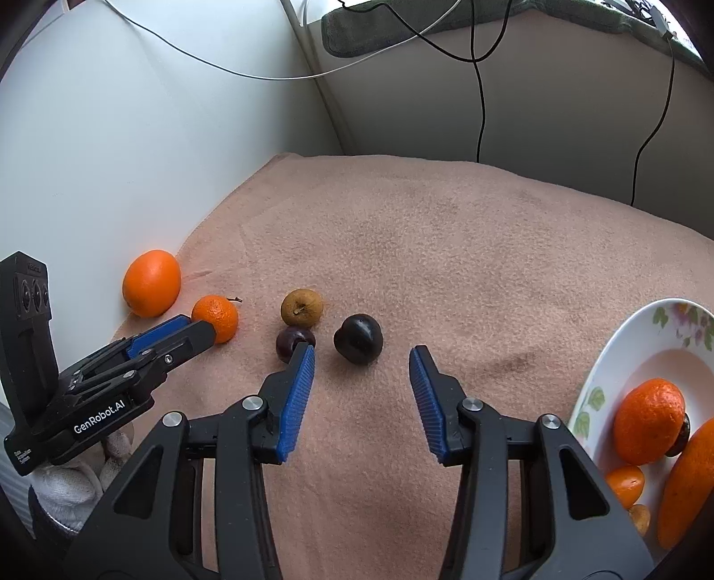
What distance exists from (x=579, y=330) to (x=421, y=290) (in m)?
0.102

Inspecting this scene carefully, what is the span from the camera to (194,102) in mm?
236

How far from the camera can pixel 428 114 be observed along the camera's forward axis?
0.331m

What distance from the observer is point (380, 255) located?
0.634 feet

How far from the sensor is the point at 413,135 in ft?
1.229

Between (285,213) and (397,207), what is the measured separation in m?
0.116

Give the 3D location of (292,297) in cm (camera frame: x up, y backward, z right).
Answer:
(-1.0, -16.8, -4.1)

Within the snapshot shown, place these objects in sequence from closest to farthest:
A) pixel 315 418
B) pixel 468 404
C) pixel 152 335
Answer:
pixel 468 404, pixel 315 418, pixel 152 335

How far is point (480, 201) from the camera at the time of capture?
196mm

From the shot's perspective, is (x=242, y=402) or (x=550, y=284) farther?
(x=550, y=284)

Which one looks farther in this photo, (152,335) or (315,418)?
(152,335)

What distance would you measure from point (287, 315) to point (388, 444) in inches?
3.82

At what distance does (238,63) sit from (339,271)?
331 millimetres

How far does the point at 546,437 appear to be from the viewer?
53mm

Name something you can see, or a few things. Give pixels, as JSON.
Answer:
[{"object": "dark plum", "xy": [290, 342]}, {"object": "flowered plate", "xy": [634, 348]}]

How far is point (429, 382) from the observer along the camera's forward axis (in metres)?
0.084

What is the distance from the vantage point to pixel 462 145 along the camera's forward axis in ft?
1.112

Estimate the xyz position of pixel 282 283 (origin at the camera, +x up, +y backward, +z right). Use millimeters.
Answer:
(-1, -206, -58)
